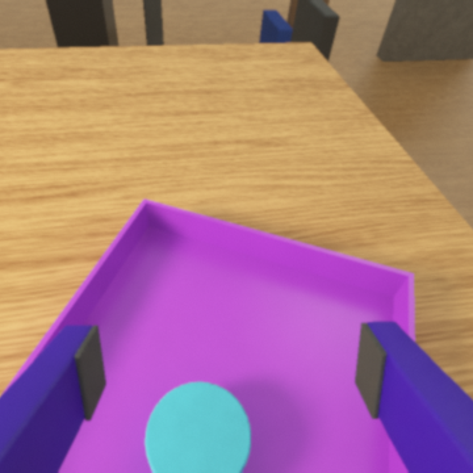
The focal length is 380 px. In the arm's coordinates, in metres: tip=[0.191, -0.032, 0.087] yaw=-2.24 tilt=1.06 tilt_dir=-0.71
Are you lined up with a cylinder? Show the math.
Cylinder: pixel (199, 431)
Where the gripper would land if lowered vertically: (214, 444)
Gap right in the picture ≈ -0.009 m
Gap up in the picture ≈ 0.006 m
Picture right, in the arm's axes = (cos(yaw), sin(yaw)) = (cos(-2.24), sin(-2.24)) = (-0.620, -0.784)
Picture up, in the arm's axes = (-sin(yaw), cos(yaw)) = (0.784, -0.620)
Move = gap right · picture right + gap up · picture up = -0.009 · (-0.620, -0.784) + 0.006 · (0.784, -0.620) = (0.010, 0.003) m
Goal = tip + move = (0.191, -0.032) + (0.010, 0.003) = (0.201, -0.029) m
Distance to move = √(0.010² + 0.003²) = 0.010 m
Lined up (within 0.02 m)? 0.010 < 0.02, so yes
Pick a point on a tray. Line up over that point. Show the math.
Tray: pixel (234, 338)
Where the gripper would land if lowered vertically: (214, 444)
Gap right in the picture ≈ 0.014 m
Gap up in the picture ≈ 0.072 m
Picture right, in the arm's axes = (cos(yaw), sin(yaw)) = (cos(-2.24), sin(-2.24)) = (-0.620, -0.784)
Picture up, in the arm's axes = (-sin(yaw), cos(yaw)) = (0.784, -0.620)
Move = gap right · picture right + gap up · picture up = 0.014 · (-0.620, -0.784) + 0.072 · (0.784, -0.620) = (0.048, -0.056) m
Goal = tip + move = (0.191, -0.032) + (0.048, -0.056) = (0.239, -0.088) m
Distance to move = √(0.048² + (-0.056)²) = 0.074 m
Lined up before the move (within 0.02 m)? 0.074 ≥ 0.02, so no
